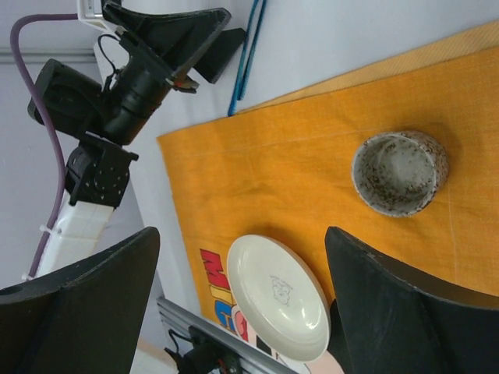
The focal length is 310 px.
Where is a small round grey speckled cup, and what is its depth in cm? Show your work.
Position in the image: (399, 167)
Edges: (400, 132), (400, 216)
Size in the image = 216 - 132 = 84 px
Actual size: about 6.9 cm
Depth = focal length * actual size / size in the image = 310 * 6.9 / 84 = 25.5 cm
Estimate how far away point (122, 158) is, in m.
0.367
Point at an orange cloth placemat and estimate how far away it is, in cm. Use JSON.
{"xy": [266, 171], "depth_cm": 41.4}
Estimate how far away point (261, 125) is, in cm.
39.8
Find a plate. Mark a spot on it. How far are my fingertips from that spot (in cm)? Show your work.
Where the fingertips would meet: pixel (241, 231), depth: about 14.9 cm
Plate: pixel (277, 294), depth: about 46.5 cm
Ahead = object depth - fingertip depth = 46.5 - 14.9 = 31.6 cm
Right of the fingertips: about 4.7 cm
Down from the fingertips: about 13.9 cm
Distance = sqrt(ahead^2 + right^2 + down^2) = sqrt(31.6^2 + 4.7^2 + 13.9^2) = 34.8 cm
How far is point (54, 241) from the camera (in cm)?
37.1
